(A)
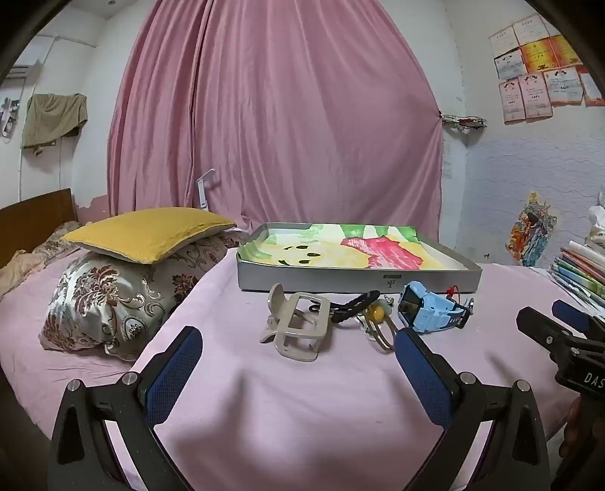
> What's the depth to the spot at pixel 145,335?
418 mm
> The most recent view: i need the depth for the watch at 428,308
186 mm
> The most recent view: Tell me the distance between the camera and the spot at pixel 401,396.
133 mm
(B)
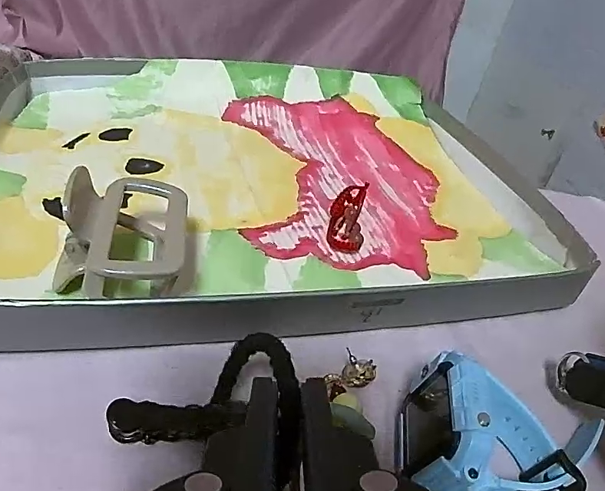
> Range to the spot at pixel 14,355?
153 mm
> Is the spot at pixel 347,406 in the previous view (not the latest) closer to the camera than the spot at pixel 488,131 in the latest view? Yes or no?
yes
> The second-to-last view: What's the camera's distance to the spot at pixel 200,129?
1235 mm
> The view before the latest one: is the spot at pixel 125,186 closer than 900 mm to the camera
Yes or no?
no
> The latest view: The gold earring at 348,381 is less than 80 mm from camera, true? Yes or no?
no
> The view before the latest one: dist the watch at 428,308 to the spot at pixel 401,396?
87 mm
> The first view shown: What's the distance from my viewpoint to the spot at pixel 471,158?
1145 mm
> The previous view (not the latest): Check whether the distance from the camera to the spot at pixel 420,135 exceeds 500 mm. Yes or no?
yes
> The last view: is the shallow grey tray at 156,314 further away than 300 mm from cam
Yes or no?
no
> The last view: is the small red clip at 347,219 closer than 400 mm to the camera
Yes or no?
yes
